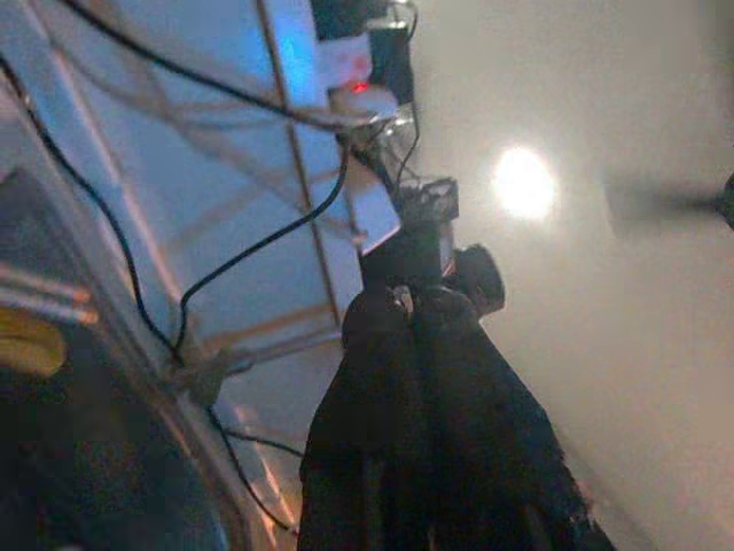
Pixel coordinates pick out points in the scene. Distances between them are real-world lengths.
how far between the spot at pixel column 30, row 110 and the spot at pixel column 174, row 108
10.4 cm

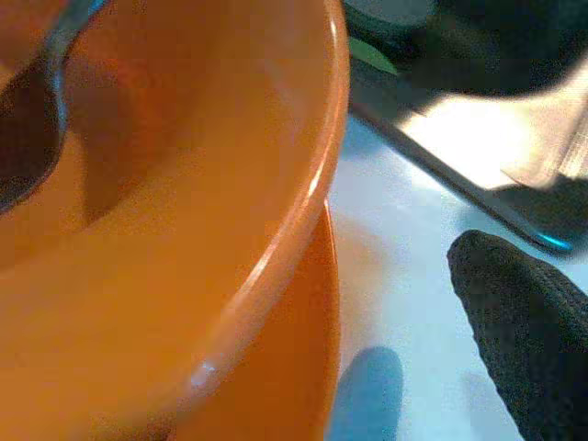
how far between the spot at pixel column 425, row 179 and the spot at pixel column 401, row 251
3.6 cm

